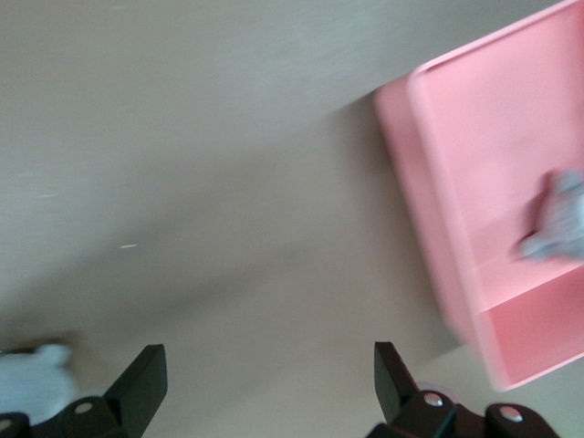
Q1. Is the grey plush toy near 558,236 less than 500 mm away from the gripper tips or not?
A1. yep

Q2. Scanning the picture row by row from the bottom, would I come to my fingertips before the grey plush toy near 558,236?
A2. Yep.

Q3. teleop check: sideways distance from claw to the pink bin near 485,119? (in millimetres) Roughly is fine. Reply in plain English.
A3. 215 mm to the right.

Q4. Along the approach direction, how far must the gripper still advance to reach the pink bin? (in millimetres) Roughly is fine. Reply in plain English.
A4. About 221 mm along the axis.

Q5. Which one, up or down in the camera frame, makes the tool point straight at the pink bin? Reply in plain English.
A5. Up in the wrist-cam view.

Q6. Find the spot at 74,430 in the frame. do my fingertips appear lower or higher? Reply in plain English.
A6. The fingertips are higher in the frame.

